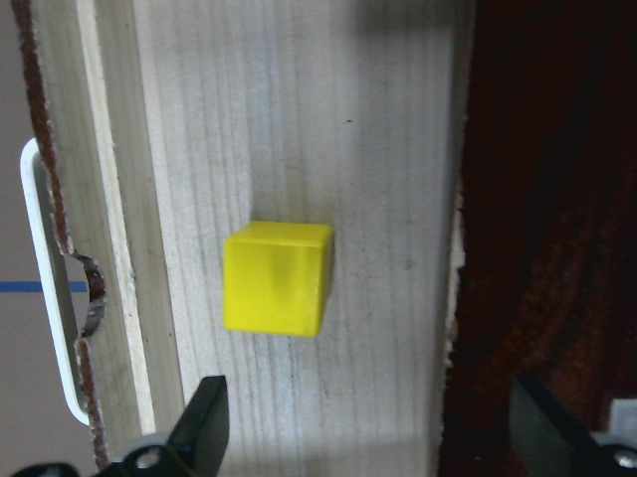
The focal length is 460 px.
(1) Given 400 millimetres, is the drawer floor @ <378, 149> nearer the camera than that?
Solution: Yes
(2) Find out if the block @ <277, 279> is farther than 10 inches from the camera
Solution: No
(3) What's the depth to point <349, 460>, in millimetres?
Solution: Approximately 243 millimetres.
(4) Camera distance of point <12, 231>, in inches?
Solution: It's 15.6 inches away.
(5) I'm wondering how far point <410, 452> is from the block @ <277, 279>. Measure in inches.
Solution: Estimated: 4.9 inches.
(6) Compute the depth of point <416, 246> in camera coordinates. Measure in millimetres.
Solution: Approximately 211 millimetres.
